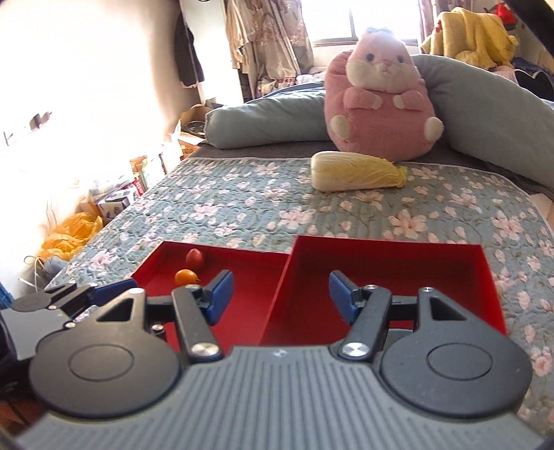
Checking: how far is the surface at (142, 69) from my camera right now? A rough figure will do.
about 61 inches

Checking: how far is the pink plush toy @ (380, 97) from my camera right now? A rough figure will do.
about 22 inches

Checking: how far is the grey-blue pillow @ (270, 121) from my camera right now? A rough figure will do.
about 30 inches

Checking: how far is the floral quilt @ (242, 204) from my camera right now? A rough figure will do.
about 21 inches

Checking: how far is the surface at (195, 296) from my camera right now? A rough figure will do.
about 4 inches

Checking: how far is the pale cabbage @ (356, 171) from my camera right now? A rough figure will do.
about 19 inches

